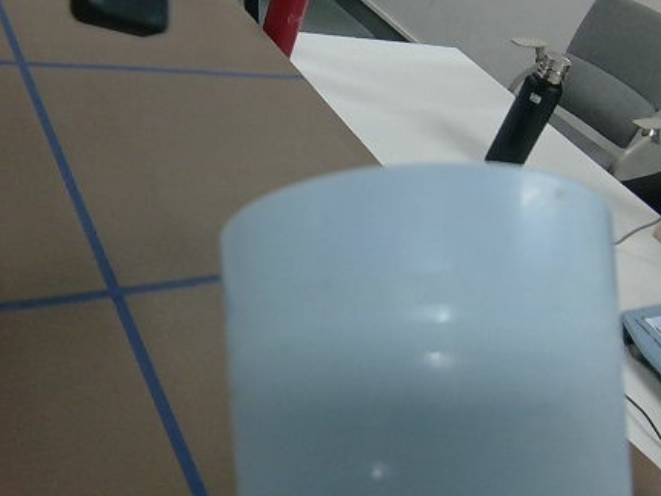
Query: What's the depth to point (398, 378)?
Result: 0.148 m.
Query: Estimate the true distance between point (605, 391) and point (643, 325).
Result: 0.882 m.
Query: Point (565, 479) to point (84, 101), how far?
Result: 0.740 m.
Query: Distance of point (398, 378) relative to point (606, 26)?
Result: 2.551 m.
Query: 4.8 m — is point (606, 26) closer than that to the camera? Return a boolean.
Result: True
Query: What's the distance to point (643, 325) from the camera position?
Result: 0.936 m.
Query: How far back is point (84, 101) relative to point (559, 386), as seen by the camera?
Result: 0.644 m.
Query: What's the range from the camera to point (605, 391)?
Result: 0.137 m.
